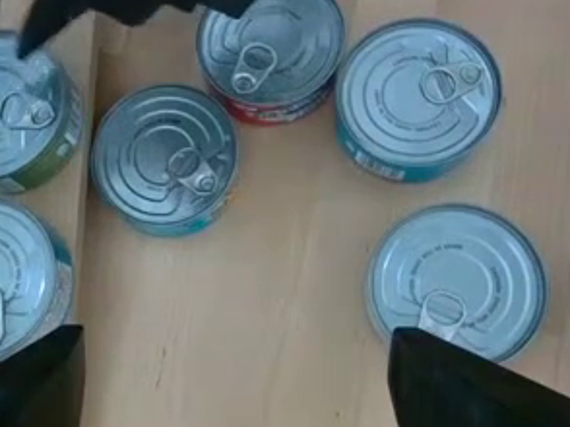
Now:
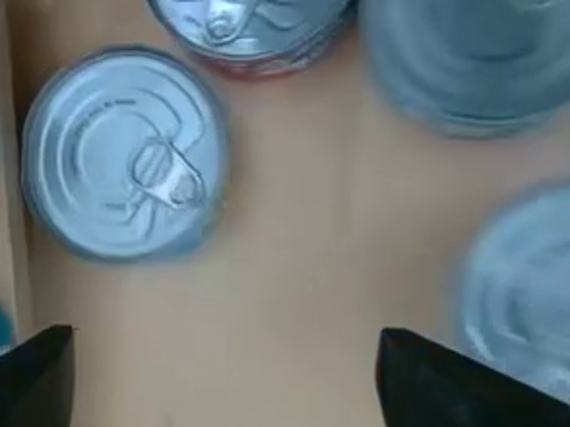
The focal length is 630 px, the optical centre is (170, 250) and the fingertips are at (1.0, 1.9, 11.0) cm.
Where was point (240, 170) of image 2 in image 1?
[242, 178]
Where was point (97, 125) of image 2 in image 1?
[151, 132]
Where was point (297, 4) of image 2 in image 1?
[294, 78]
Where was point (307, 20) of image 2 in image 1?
[299, 88]
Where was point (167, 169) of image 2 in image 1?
[195, 168]
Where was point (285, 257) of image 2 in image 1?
[264, 241]
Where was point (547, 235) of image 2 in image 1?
[433, 239]
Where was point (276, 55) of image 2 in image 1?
[276, 106]
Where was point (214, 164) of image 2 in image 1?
[226, 170]
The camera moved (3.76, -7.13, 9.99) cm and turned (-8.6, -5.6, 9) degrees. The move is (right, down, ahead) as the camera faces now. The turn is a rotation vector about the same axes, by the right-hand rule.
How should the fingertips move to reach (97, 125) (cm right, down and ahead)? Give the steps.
Match in image 1: (151, 132)
Lens distortion: small
Corrected for the turn = (151, 132) rotated by (8.6, 5.6, -9) degrees = (186, 31)
Parallax in y = 31 - 125 = -94 px
Pixels from centre = 31 - 250 = -219 px
Depth = (focal length * move down - pixels from centre * move ahead) / parallax = (630 * (-7.13) - (-219) * 9.99) / (-94) = (-4491.9 - (-2187.81)) / (-94) = -2304.09 / (-94) = 24.5 cm
Right of the camera = (x - centre x) * depth / focal length = (97 - 170) * 24.5 / 630 = -2.8 cm
Down from the camera = (y - centre y) * depth / focal length = (125 - 250) * 24.5 / 630 = -4.9 cm
From the fingertips = (right, down, depth) - fingertips = (-2.8, -4.9, 24.5) - (1.0, 1.9, 11.0) = (-3.8, -6.8, 13.5) cm
Would the fingertips close on that exact spot? no
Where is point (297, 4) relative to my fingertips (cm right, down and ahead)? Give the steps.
Match in image 1: (294, 78)
Lens distortion: small
Corrected for the turn = (294, 78) rotated by (8.6, 5.6, -9) degrees = (330, -58)
Parallax in y = -58 - 4 = -62 px
Pixels from centre = -58 - 250 = -308 px
Depth = (focal length * move down - pixels from centre * move ahead) / parallax = (630 * (-7.13) - (-308) * 9.99) / (-62) = (-4491.9 - (-3076.92)) / (-62) = -1414.98 / (-62) = 22.8 cm
Right of the camera = (x - centre x) * depth / focal length = (297 - 170) * 22.8 / 630 = 4.6 cm
Down from the camera = (y - centre y) * depth / focal length = (4 - 250) * 22.8 / 630 = -8.9 cm
From the fingertips = (right, down, depth) - fingertips = (4.6, -8.9, 22.8) - (1.0, 1.9, 11.0) = (3.6, -10.8, 11.8) cm
Would the fingertips close on that exact spot? no
